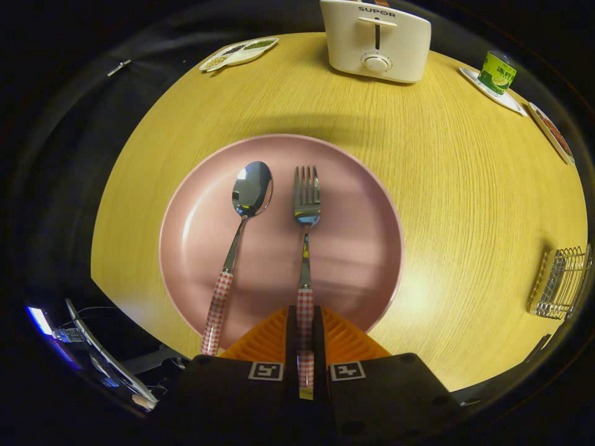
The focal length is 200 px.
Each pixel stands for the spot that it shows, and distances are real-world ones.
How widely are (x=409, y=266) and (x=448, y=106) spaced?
240 millimetres

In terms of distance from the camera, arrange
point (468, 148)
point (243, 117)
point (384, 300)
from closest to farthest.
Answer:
point (384, 300)
point (468, 148)
point (243, 117)

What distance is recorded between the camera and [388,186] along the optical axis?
0.16 m

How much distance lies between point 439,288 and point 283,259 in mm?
140

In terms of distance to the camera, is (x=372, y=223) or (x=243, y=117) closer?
(x=372, y=223)

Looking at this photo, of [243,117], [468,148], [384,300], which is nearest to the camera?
[384,300]

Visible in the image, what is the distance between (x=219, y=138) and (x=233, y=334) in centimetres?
24.6

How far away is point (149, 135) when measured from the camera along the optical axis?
269 mm

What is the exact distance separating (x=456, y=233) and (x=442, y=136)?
12.0 centimetres

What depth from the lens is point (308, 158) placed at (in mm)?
172

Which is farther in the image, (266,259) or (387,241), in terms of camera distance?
(266,259)

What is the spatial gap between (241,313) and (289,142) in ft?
0.59

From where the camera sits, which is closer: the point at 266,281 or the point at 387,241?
the point at 387,241

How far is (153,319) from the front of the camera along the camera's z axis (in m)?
0.19

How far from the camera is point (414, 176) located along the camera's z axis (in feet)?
0.52

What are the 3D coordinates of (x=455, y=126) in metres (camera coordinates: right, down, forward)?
(0.180, -0.133, 0.156)

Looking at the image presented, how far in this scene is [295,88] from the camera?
0.705 ft

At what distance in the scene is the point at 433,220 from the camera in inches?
5.83

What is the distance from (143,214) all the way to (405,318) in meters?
0.34

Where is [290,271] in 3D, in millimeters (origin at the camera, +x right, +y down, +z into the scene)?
(-6, 45, 162)

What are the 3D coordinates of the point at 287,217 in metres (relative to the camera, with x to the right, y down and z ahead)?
(-0.008, -0.005, 0.172)

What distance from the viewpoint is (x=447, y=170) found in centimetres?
15.2

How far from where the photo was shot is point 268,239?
0.562 ft
